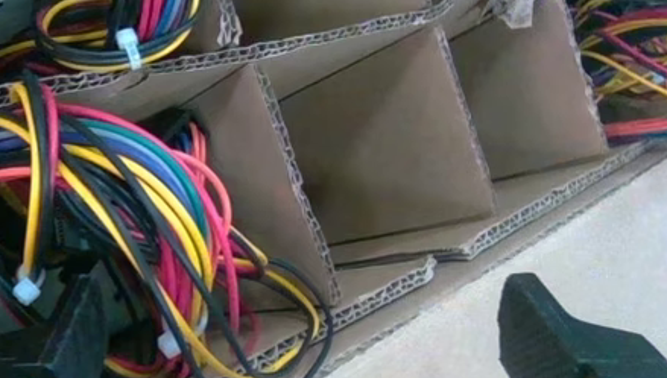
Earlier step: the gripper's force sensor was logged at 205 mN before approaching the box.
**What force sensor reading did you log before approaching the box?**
205 mN

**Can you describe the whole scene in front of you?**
I see a cardboard box split into compartments by cardboard dividers, with bundles of colourful cables in some compartments and others empty. A pale surface lies beside the box at the lower right. The dark jaws of my gripper show at the lower left and lower right, spread apart.

**Which object, the spot at <131, 243> or the spot at <573, 143>, has more distance to the camera?**
The spot at <573, 143>.

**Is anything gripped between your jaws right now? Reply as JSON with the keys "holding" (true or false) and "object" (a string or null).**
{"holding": false, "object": null}

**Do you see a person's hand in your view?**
No, no hand is visible.

